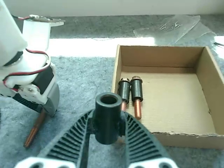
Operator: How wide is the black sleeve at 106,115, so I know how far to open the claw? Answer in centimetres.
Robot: roughly 1.9 cm
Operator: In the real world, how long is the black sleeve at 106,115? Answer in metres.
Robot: roughly 0.037 m
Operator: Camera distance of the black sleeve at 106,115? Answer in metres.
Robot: roughly 0.101 m
